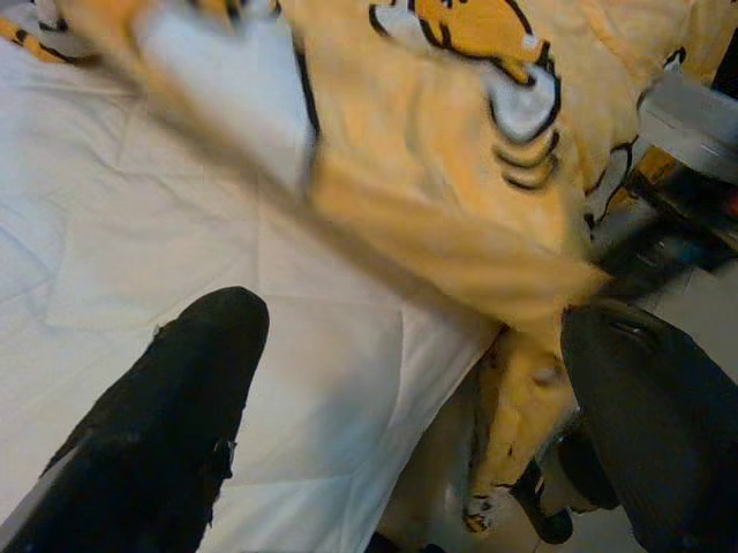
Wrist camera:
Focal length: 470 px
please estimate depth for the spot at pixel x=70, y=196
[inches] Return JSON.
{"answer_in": 12.7}
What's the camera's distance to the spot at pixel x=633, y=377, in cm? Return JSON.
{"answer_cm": 7.8}
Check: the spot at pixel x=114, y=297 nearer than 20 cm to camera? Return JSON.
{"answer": false}
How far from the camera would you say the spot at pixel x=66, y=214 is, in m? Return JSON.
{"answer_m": 0.316}
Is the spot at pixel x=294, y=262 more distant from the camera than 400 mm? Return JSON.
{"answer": false}
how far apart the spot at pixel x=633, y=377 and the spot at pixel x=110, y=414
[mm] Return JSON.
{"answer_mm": 79}
